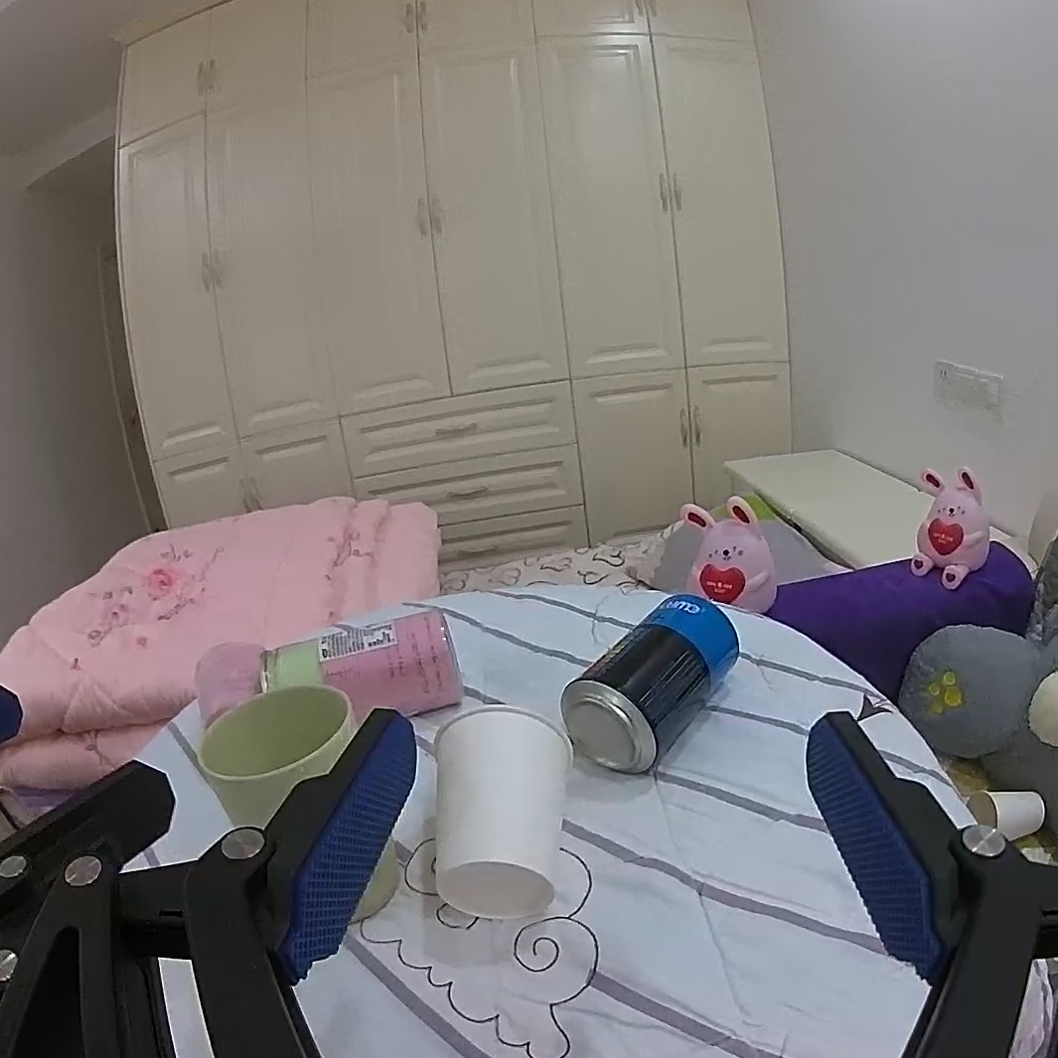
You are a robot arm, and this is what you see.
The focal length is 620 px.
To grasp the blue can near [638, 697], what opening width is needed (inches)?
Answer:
Around 2.4 in across.
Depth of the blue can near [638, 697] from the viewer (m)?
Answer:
Maybe 0.321 m.
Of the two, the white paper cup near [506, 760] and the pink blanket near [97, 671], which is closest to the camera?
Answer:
Pretty sure it's the white paper cup.
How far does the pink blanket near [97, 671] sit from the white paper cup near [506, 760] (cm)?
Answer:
I get 92.0 cm.
